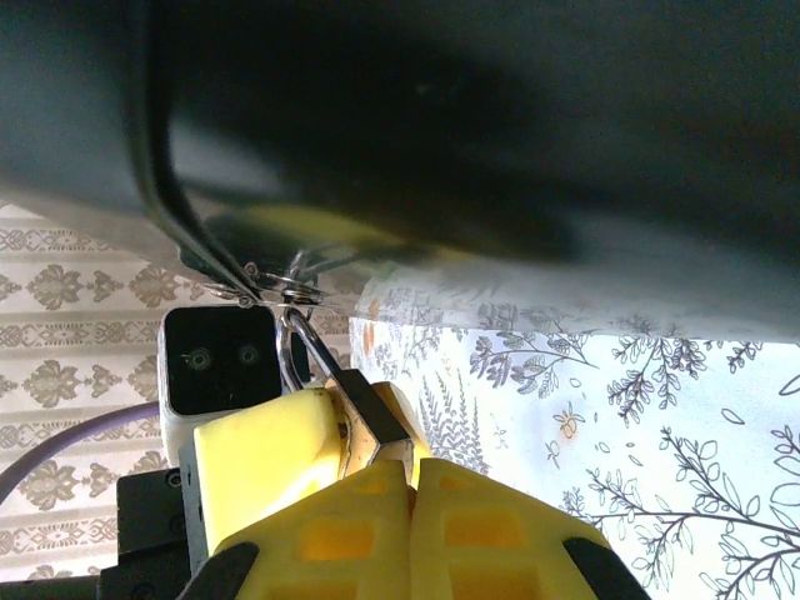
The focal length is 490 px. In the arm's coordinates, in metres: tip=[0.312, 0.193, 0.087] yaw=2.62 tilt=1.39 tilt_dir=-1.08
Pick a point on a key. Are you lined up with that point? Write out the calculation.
Key: pixel (371, 431)
Spot straight below the gripper: (732, 458)
Error right in the image: about -0.002 m
Error up in the image: about 0.010 m
Image right, in the arm's axes = (cos(yaw), sin(yaw)) = (cos(2.62), sin(2.62)) = (-0.867, 0.498)
Image up, in the arm's axes = (-sin(yaw), cos(yaw)) = (-0.498, -0.867)
Move = error right * image right + error up * image up = -0.002 * (-0.867, 0.498) + 0.010 * (-0.498, -0.867) = (-0.003, -0.010) m
Goal = tip + move = (0.312, 0.193) + (-0.003, -0.010) = (0.309, 0.183) m
Length of the move = sqrt((-0.003)^2 + (-0.010)^2) = 0.010 m
Lined up (within 0.02 m)? 0.010 < 0.02, so yes
